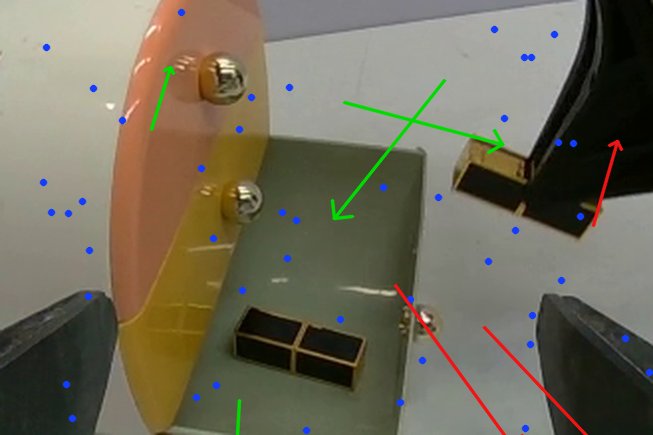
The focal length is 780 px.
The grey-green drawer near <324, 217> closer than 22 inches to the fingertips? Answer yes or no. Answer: yes
